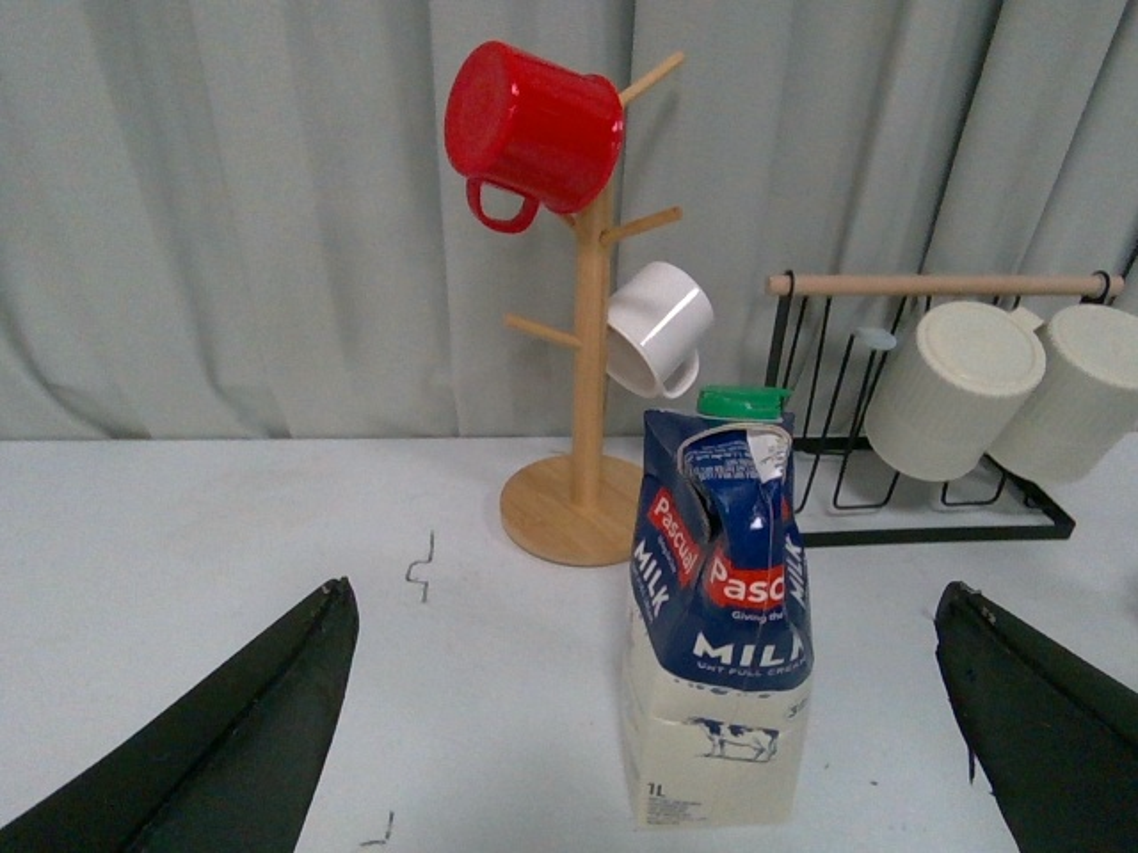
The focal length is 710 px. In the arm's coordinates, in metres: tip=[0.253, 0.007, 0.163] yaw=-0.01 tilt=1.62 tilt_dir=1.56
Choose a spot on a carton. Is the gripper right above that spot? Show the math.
Carton: pixel (721, 615)
Going straight down, the gripper lands: below the image
Offset right in the image ~ 0.046 m
Offset up in the image ~ 0.102 m
Image right, in the arm's axes = (cos(yaw), sin(yaw)) = (cos(-0.01), sin(-0.01)) = (1.000, -0.010)
Image up, in the arm's axes = (-sin(yaw), cos(yaw)) = (0.010, 1.000)
Move = offset right * image right + offset up * image up = 0.046 * (1.000, -0.010) + 0.102 * (0.010, 1.000) = (0.047, 0.102) m
Goal = tip + move = (0.253, 0.007) + (0.047, 0.102) = (0.300, 0.109) m
Distance to move = sqrt(0.047**2 + 0.102**2) = 0.112 m
Lined up (within 0.02 m)? 0.112 >= 0.02, so no
